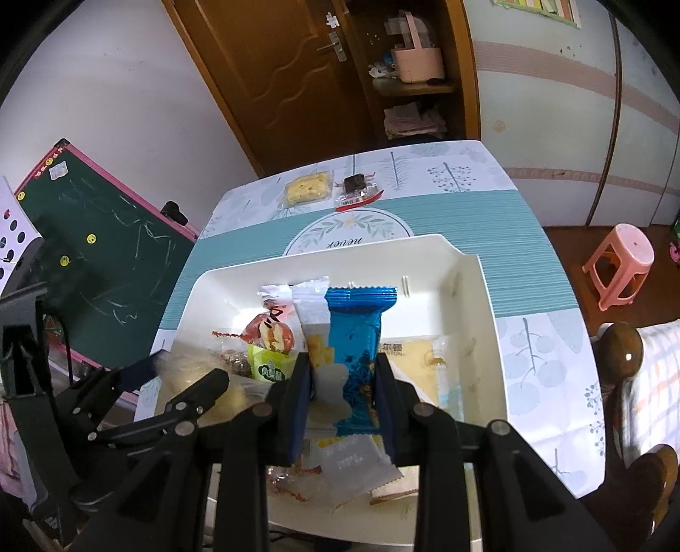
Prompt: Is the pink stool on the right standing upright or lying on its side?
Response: The pink stool is standing upright.

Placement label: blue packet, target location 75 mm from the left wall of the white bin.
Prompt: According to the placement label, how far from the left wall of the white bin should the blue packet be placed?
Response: 75 mm

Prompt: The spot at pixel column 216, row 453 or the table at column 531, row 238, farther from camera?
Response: The table at column 531, row 238, by depth.

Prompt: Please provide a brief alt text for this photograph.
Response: A black gripper holds a shiny blue packet over a white bin of packaged items on a covered table.

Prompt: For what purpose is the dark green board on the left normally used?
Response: Writing and drawing with chalk

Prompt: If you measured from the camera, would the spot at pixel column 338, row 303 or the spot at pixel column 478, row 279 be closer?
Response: Looks like the spot at pixel column 338, row 303.

